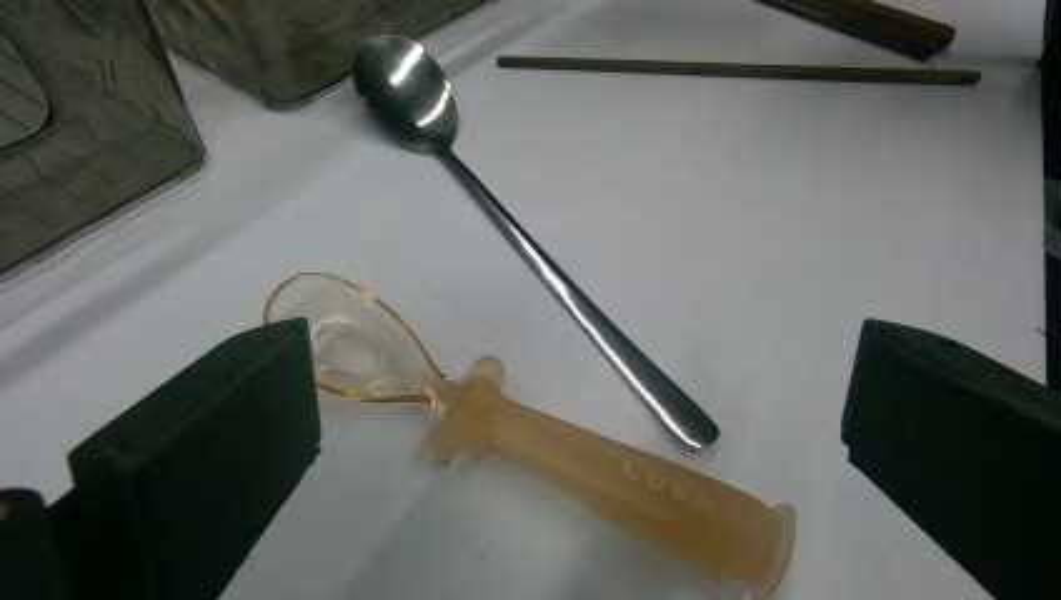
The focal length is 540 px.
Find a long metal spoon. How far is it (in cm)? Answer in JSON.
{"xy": [404, 86], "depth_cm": 19.5}
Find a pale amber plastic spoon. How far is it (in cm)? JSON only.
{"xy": [709, 521], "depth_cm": 11.0}
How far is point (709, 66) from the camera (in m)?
0.257
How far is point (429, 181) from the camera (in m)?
0.189
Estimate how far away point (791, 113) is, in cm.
24.6
